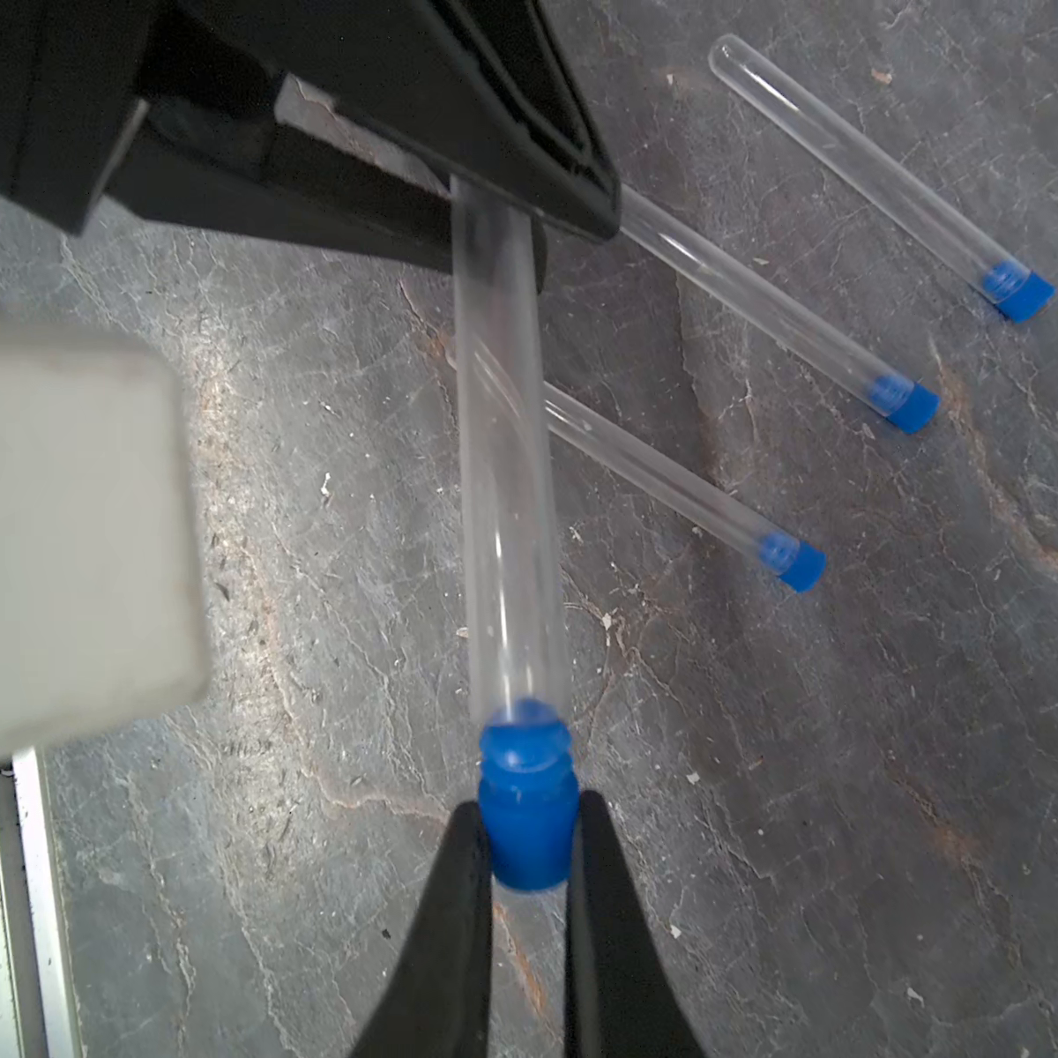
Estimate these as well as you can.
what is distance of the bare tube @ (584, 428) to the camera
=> The camera is 9.2 inches from the bare tube @ (584, 428).
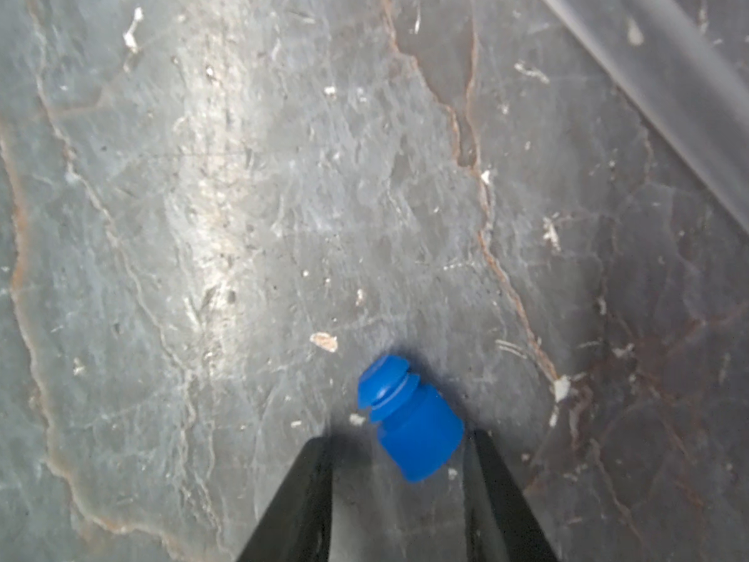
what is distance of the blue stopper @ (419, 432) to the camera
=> The camera is 3.6 inches from the blue stopper @ (419, 432).
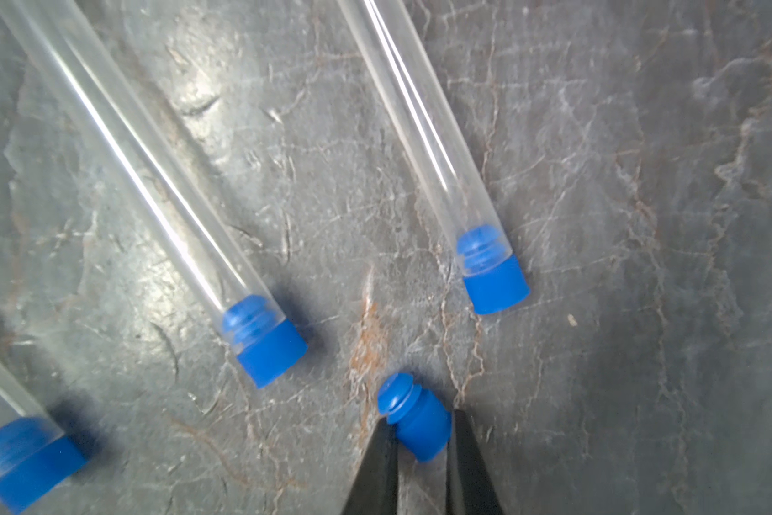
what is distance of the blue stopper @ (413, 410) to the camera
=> The camera is 3.5 inches from the blue stopper @ (413, 410).
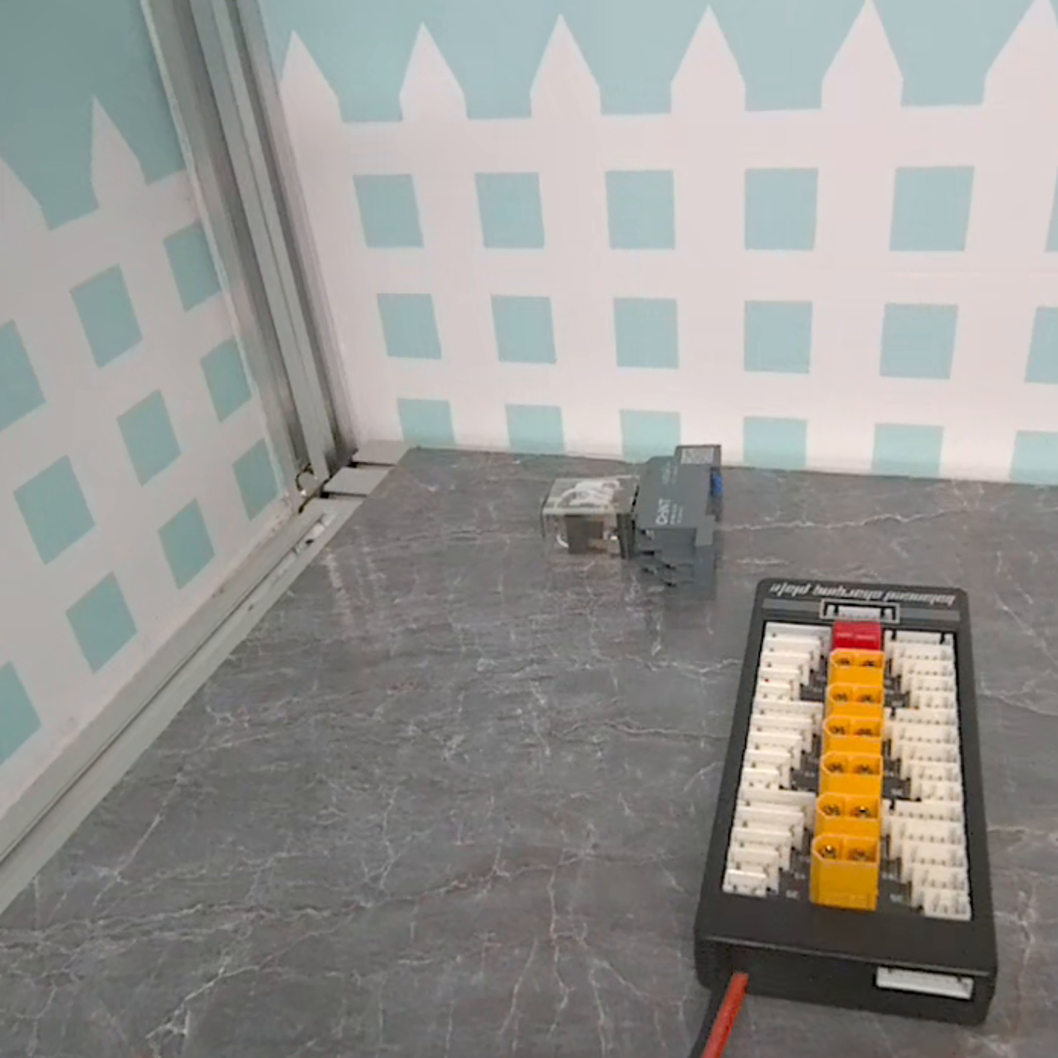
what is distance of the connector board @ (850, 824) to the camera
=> The camera is 9.7 inches from the connector board @ (850, 824).
